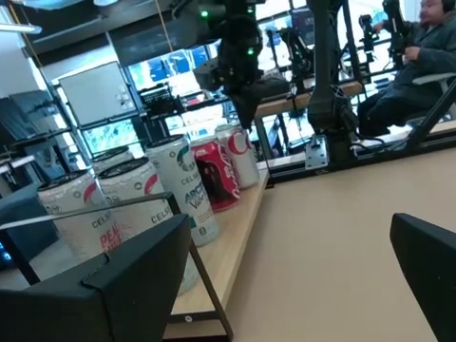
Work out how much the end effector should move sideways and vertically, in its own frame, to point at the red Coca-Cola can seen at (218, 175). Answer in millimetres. Go 84 mm to the left and 120 mm down.
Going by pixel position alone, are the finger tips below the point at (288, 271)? No.
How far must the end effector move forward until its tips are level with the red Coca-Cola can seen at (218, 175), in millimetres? 380 mm.
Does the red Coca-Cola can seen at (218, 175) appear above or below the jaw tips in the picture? The red Coca-Cola can seen at (218, 175) appears above the jaw tips in the picture.
